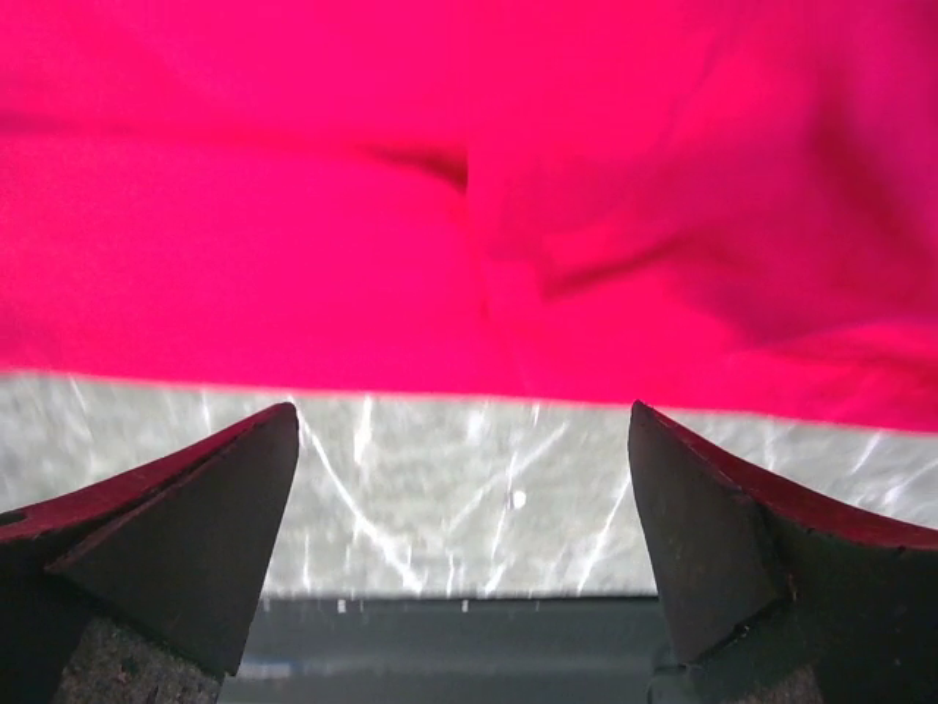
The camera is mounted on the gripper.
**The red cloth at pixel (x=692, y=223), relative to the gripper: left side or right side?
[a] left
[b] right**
b

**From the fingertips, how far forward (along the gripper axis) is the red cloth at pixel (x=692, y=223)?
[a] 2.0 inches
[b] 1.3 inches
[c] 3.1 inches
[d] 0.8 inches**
c

